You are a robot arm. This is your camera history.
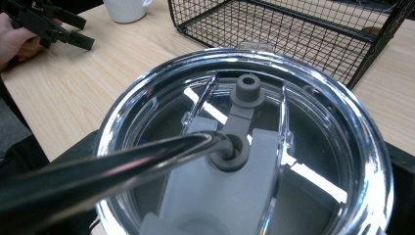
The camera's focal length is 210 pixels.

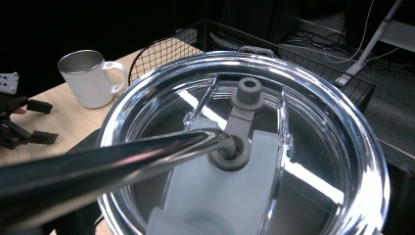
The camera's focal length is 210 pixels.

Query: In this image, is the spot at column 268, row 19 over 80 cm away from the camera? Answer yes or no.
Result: Yes
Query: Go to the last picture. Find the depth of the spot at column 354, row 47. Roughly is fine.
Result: 180 cm from the camera.
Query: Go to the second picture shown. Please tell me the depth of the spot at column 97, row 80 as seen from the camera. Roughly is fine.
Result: It's roughly 43 cm from the lens.
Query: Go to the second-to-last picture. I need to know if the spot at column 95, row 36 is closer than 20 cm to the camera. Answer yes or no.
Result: No
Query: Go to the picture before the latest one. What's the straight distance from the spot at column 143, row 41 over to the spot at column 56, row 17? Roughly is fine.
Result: Looks like 18 cm.
